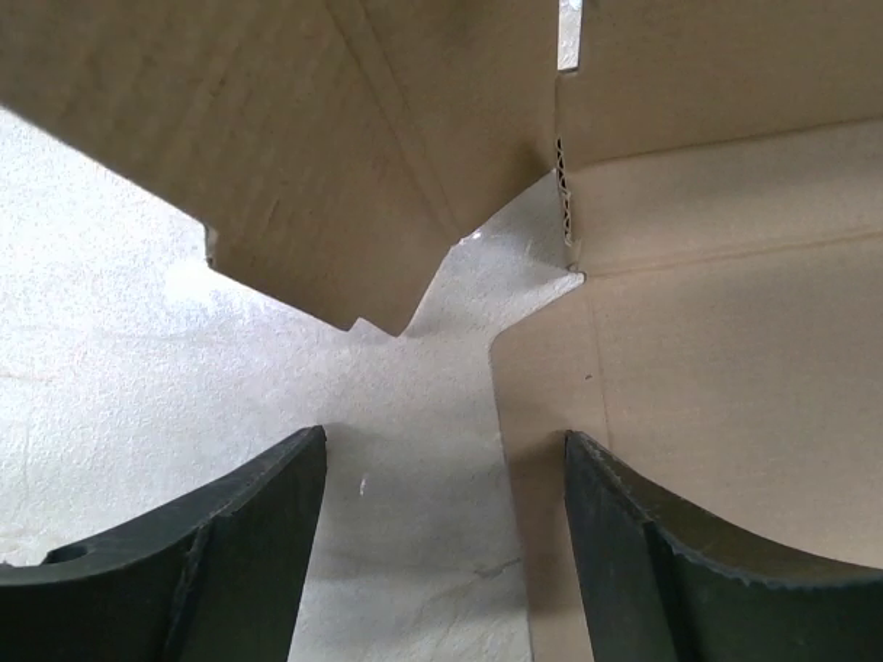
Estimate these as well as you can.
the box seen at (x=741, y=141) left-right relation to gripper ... right
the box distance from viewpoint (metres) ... 0.148
